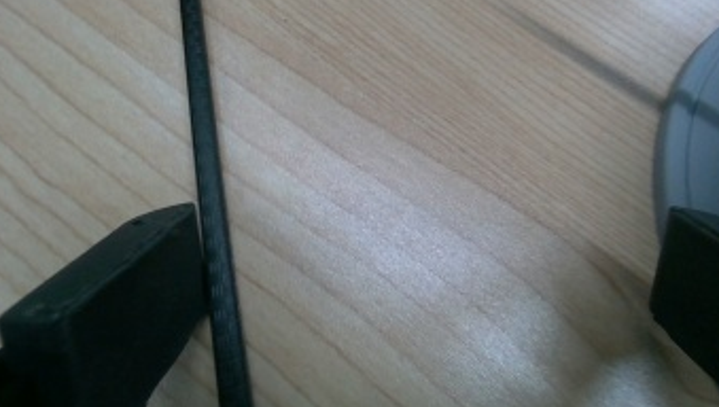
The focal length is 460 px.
**How far from the camera would you say the rod at column 211, row 196 is? Roughly is fine. Answer in a sentence.**
The camera is 10 centimeters from the rod at column 211, row 196.

**Of pixel column 100, row 325 and pixel column 170, row 374, which sits deeper in the scene? Tell me briefly.**
Probably pixel column 170, row 374.

**Let me know how far beyond pixel column 132, row 257 pixel column 635, row 58 sits along the viewing direction. Roughly is fine. Tell me briefly.**
Something like 5 centimeters.

**In this picture, how far from the camera is pixel column 671, row 355? Roughly is fine. Answer in a sentence.**
I'd estimate 10 centimeters.

**What's the z-distance of pixel column 334, row 236 from the camera? Roughly is fine. Tell me briefly.**
10 centimeters.

